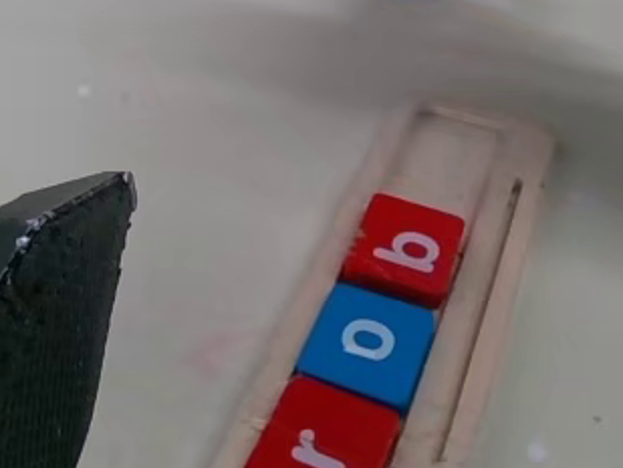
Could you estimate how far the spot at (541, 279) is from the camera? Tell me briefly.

The spot at (541, 279) lies at roughly 24.1 centimeters from the camera.

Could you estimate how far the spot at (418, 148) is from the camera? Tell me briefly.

The spot at (418, 148) lies at roughly 27.3 centimeters from the camera.

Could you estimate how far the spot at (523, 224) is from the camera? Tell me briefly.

The spot at (523, 224) lies at roughly 25.2 centimeters from the camera.

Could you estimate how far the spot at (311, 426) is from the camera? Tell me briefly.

The spot at (311, 426) lies at roughly 20.3 centimeters from the camera.

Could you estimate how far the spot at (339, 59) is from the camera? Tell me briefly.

The spot at (339, 59) lies at roughly 30.6 centimeters from the camera.

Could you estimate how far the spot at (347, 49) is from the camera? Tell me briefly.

The spot at (347, 49) lies at roughly 31.0 centimeters from the camera.

